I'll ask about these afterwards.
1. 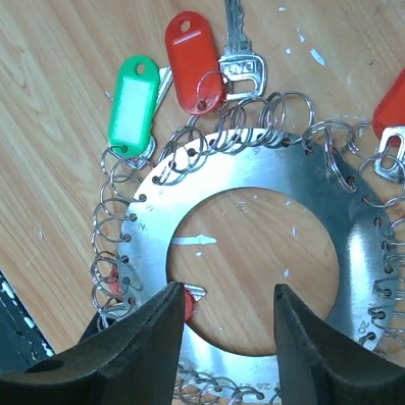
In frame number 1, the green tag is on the left.
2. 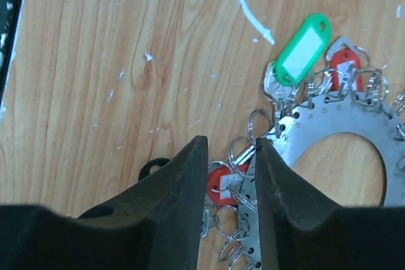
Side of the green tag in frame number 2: right.
